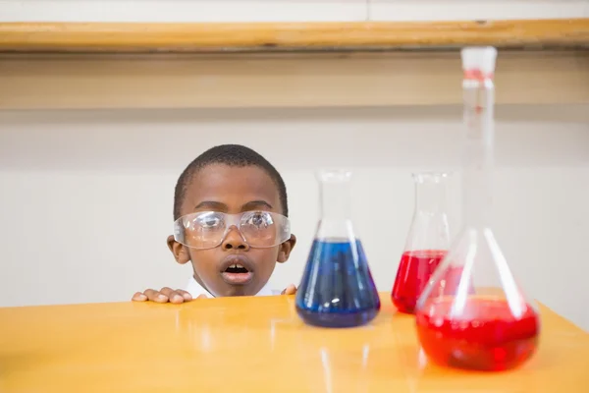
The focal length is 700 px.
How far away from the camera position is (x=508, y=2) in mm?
1711

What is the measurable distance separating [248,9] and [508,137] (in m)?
0.72

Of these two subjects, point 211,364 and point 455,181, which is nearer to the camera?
point 211,364

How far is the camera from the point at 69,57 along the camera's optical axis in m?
1.63

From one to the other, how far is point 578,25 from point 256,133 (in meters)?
0.78

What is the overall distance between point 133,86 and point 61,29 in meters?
0.22

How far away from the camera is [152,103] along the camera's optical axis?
64.9 inches

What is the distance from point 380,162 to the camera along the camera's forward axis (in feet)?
5.79

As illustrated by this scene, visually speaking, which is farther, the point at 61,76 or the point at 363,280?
the point at 61,76

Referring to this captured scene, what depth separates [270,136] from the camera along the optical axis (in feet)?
5.70

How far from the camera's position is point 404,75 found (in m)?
1.66

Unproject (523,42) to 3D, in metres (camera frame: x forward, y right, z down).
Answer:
(1.52, 0.50, -0.34)

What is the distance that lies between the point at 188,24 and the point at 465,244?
109cm

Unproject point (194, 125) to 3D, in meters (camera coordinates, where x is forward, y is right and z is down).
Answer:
(1.73, -0.25, -0.18)

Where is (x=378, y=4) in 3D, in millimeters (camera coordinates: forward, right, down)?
(1689, 204, -466)

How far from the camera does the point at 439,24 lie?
4.97 feet

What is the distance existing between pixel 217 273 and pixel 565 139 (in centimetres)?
101

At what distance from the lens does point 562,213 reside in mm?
1799

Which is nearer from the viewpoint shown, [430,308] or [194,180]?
[430,308]

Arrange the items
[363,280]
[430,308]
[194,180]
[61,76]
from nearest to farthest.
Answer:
[430,308] < [363,280] < [194,180] < [61,76]

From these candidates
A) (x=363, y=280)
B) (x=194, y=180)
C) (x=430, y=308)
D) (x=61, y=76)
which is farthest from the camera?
(x=61, y=76)

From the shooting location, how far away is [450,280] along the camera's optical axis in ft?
1.89

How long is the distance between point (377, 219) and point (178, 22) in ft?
2.28
